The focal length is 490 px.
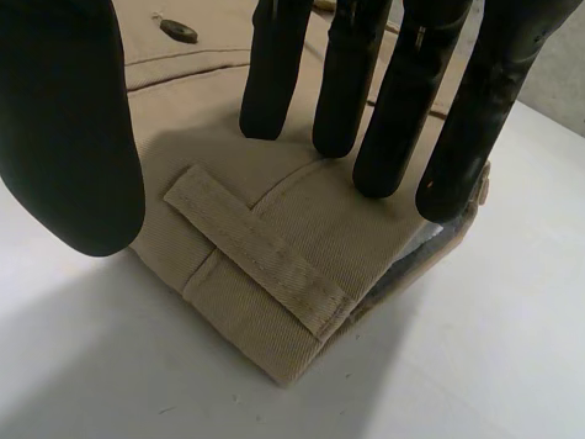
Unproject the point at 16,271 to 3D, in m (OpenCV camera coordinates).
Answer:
(-0.075, 0.014, 0.130)

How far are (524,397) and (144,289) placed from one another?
0.136 m

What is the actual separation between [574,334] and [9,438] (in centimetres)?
21.4

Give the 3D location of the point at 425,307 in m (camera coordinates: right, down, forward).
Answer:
(0.051, 0.034, 0.185)

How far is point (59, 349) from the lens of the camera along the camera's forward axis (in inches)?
4.65

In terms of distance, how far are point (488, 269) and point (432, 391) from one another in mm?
86

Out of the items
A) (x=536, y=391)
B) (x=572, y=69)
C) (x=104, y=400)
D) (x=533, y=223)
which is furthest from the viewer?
(x=572, y=69)

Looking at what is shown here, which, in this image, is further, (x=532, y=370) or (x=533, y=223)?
(x=533, y=223)

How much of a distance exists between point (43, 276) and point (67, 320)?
16 millimetres

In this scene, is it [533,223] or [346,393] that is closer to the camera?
[346,393]

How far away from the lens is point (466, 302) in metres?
0.197

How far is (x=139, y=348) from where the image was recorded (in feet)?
0.414

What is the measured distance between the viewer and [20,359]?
113 millimetres

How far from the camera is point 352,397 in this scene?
141 millimetres

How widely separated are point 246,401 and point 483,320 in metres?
0.111

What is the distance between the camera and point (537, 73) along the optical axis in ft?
1.939

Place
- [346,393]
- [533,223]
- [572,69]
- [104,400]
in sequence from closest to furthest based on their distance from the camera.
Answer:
[104,400]
[346,393]
[533,223]
[572,69]

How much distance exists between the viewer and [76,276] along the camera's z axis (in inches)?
5.32

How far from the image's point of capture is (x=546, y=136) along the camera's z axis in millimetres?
530

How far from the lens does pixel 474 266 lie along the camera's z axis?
0.219 metres

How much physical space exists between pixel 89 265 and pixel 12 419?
1.86 inches

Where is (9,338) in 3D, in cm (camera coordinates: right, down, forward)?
(-6.9, 2.9, 11.6)

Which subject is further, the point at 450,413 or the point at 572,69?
the point at 572,69
